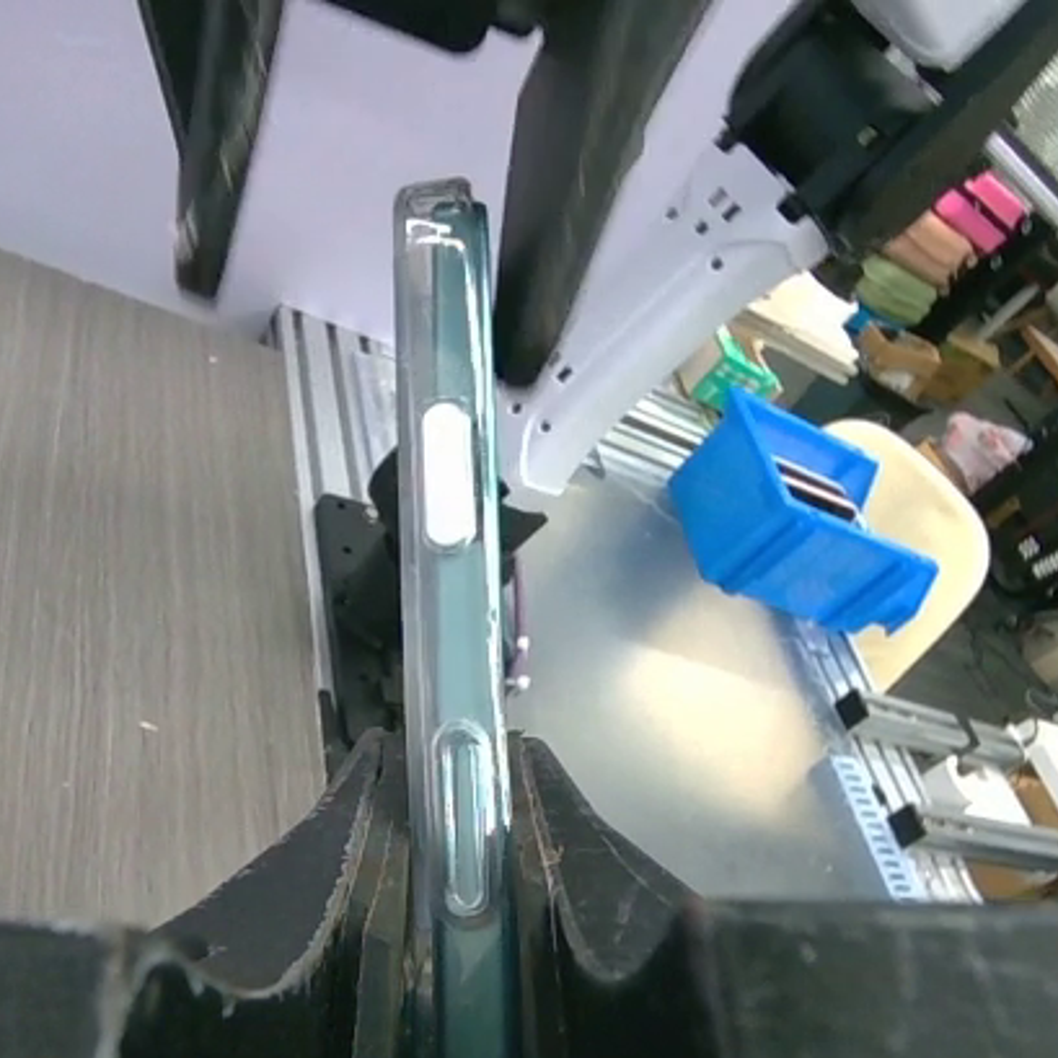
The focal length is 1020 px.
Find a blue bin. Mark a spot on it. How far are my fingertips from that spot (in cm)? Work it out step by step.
Where the fingertips would meet: at (455, 751), depth: about 14.9 cm
Blue bin: at (761, 544), depth: about 85.0 cm
Forward = object depth - fingertip depth = 85.0 - 14.9 = 70.1 cm
Right of the fingertips: about 24.1 cm
Down from the fingertips: about -8.7 cm
Distance = sqrt(forward^2 + right^2 + down^2) = sqrt(70.1^2 + 24.1^2 + (-8.7)^2) = 74.6 cm
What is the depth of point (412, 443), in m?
0.121
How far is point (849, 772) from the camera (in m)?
0.838
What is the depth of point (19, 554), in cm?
52.1
